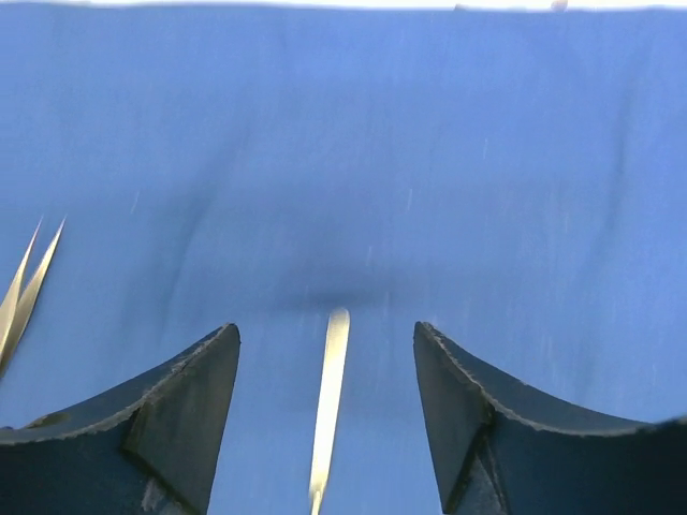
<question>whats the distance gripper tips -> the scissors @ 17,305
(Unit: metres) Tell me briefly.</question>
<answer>Something like 0.170 m.</answer>
